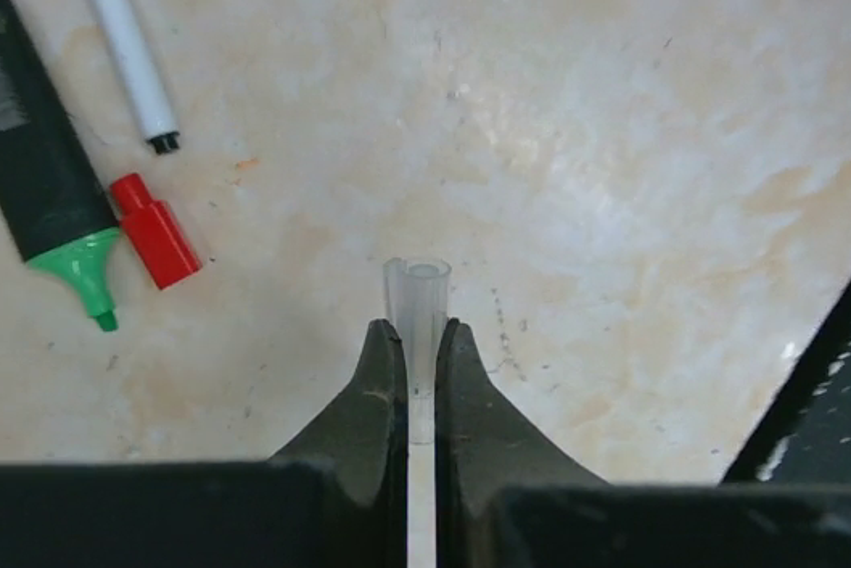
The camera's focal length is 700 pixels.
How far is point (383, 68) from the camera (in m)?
0.218
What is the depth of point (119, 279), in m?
0.206
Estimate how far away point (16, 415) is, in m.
0.203
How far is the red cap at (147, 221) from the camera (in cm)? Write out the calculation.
Physical span ≈ 3.4 cm
Endpoints: (121, 177), (182, 279)
Apparent span = √((182 - 121)² + (279 - 177)²) = 119 px
Distance = focal length × physical span / apparent span = 700 × 3.4 / 119 = 20.0 cm
